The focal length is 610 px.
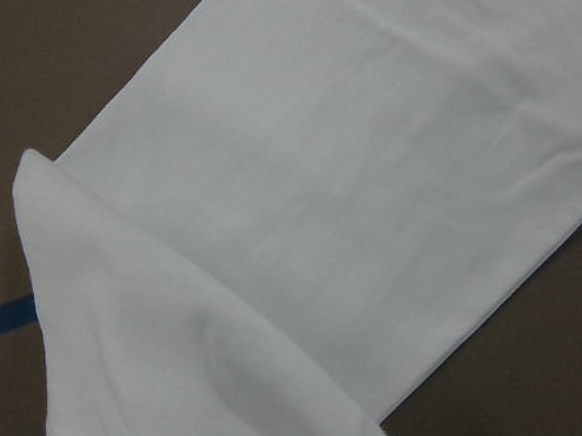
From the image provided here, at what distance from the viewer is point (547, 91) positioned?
10.29 inches

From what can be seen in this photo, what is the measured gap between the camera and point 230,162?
0.24m

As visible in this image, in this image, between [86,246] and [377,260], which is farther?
[377,260]

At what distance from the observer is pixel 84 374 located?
20.1cm

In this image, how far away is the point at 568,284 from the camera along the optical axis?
0.24 metres

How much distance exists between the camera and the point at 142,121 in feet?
0.78

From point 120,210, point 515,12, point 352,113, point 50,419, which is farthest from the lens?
point 515,12

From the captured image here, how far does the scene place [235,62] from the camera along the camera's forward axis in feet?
0.81

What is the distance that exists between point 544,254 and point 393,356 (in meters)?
0.08

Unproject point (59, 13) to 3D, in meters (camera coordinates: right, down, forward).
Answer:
(-0.092, -0.082, 0.245)

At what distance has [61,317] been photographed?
20.7 centimetres

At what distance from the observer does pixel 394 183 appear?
0.797 feet

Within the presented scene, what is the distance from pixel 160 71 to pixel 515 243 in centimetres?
15.8

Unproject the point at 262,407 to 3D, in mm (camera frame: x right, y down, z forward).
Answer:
(-8, 56, 182)

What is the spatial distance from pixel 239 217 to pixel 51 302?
2.82 inches

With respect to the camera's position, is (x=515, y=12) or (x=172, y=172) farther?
(x=515, y=12)

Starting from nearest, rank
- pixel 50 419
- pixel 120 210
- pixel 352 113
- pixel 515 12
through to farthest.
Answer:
pixel 50 419
pixel 120 210
pixel 352 113
pixel 515 12

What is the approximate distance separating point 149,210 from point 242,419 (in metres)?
0.09

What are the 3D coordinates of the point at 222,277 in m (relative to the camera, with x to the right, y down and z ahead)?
(-0.025, 0.022, 0.226)

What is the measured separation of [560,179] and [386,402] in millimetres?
118

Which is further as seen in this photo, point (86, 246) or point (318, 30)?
point (318, 30)

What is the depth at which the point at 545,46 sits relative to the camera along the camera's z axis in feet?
0.87

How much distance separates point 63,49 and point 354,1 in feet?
0.40
